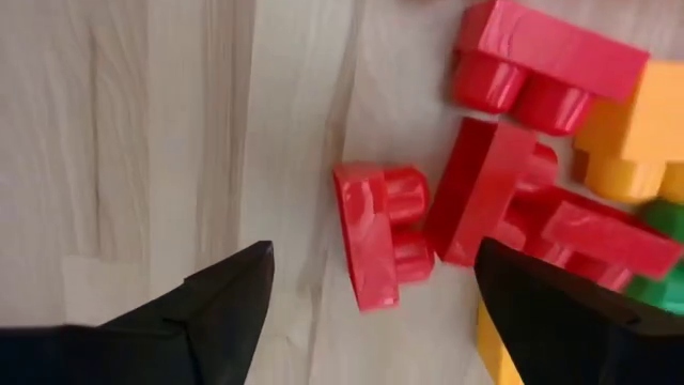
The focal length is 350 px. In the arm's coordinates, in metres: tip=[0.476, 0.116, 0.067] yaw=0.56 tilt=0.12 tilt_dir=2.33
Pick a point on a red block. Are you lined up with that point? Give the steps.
Red block: pixel (382, 232)
Spot straight below the gripper: (370, 216)
Offset right in the picture ≈ 0.005 m
Offset up in the picture ≈ -0.008 m
Picture right, in the arm's axes = (cos(yaw), sin(yaw)) = (cos(0.56), sin(0.56)) = (0.847, 0.531)
Picture up, in the arm's axes = (-sin(yaw), cos(yaw)) = (-0.531, 0.847)
Move = offset right × picture right + offset up × picture up = 0.005 × (0.847, 0.531) + (-0.008) × (-0.531, 0.847) = (0.008, -0.004) m
Goal = tip + move = (0.476, 0.116) + (0.008, -0.004) = (0.484, 0.112) m
Length of the move = √(0.008² + (-0.004)²) = 0.009 m
Lined up (within 0.02 m)? 0.009 < 0.02, so yes
